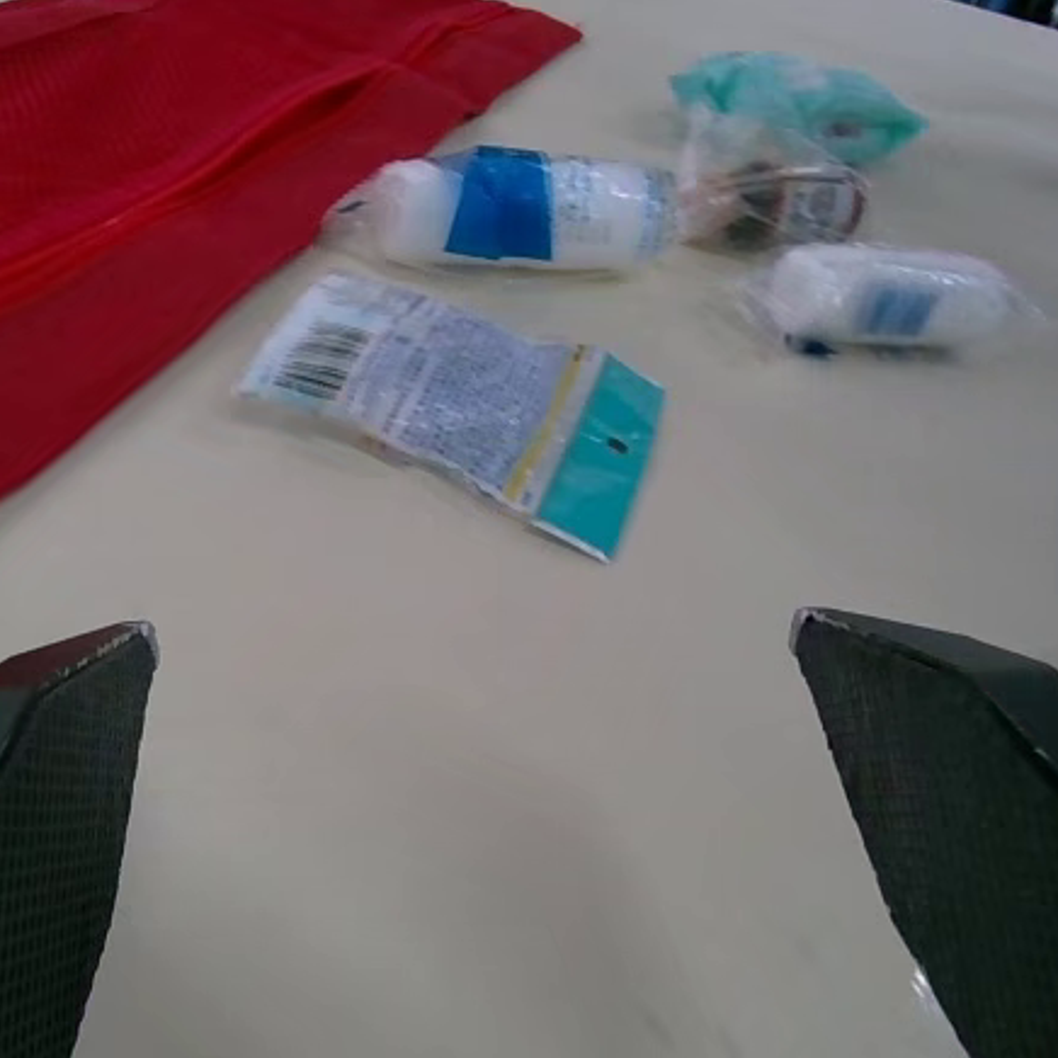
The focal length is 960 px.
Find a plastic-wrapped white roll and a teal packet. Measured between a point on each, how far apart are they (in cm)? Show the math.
Plastic-wrapped white roll: at (831, 294), depth ≈ 26.6 cm
Teal packet: at (840, 107), depth ≈ 35.2 cm
Gap across the image ≈ 10.4 cm
Depth gap = 35.2 − 26.6 = 8.6 cm
Distance = √(gap across the image² + depth gap²) = √(10.4² + 8.6²) = 13.5 cm
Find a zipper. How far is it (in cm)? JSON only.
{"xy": [32, 270], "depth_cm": 22.8}
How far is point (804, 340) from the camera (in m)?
0.272
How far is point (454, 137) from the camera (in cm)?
34.4
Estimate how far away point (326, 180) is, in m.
0.295
